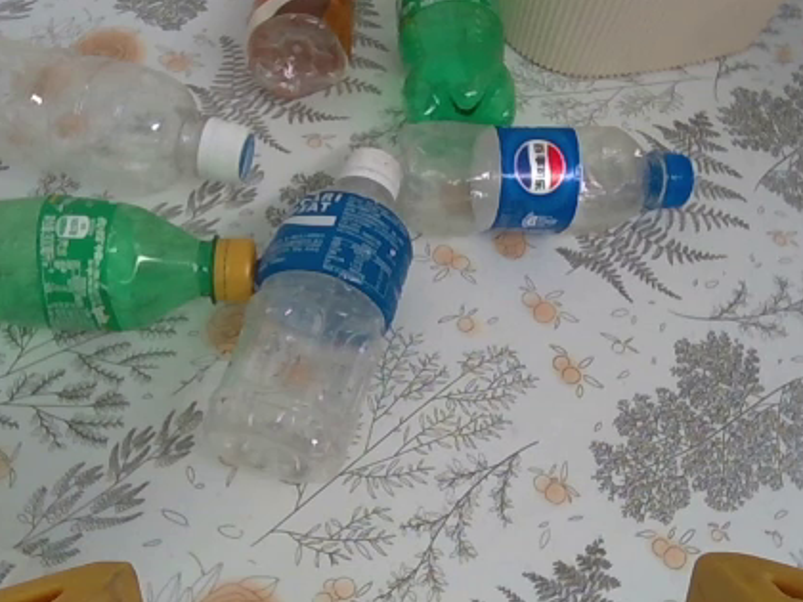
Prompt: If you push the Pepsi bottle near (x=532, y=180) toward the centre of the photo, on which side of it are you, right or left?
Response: right

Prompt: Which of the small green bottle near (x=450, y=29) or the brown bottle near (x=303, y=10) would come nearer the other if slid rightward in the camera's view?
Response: the brown bottle

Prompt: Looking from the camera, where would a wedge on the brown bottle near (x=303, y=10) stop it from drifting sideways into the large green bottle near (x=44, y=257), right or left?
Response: left

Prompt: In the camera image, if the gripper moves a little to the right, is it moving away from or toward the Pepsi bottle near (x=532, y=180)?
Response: toward

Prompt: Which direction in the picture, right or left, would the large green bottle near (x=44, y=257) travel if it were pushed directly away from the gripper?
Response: left

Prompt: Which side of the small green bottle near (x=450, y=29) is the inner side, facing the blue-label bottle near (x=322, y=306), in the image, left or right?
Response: left

